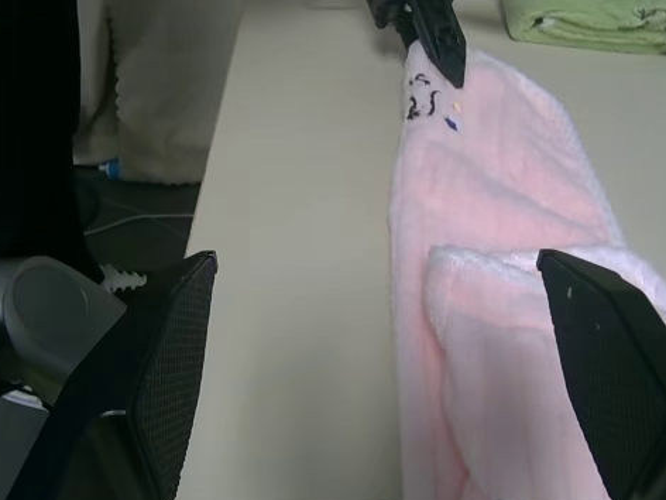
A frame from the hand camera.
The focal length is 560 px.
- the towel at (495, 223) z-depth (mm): 278
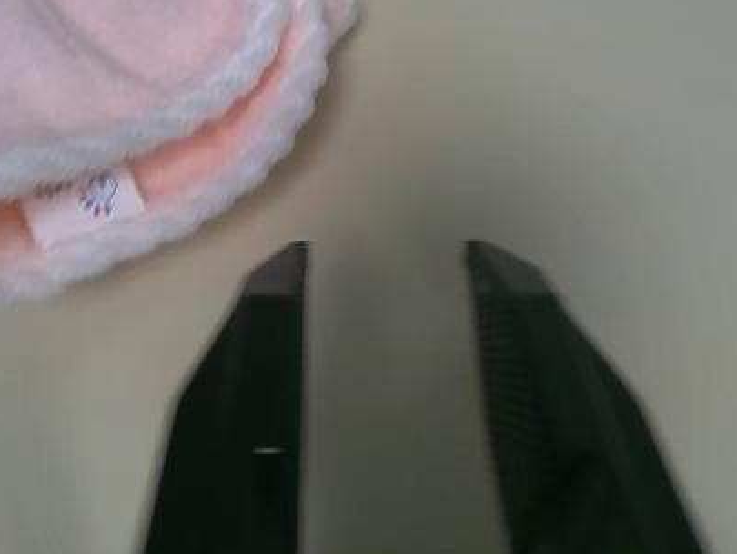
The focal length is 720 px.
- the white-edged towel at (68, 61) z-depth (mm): 164
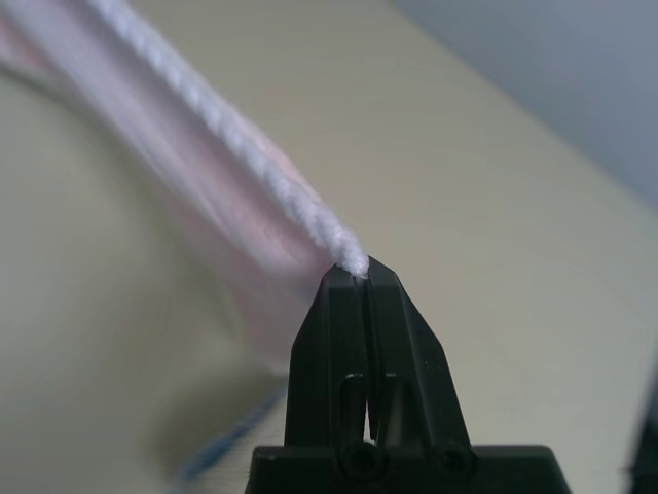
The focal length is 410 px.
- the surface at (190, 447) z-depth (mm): 297
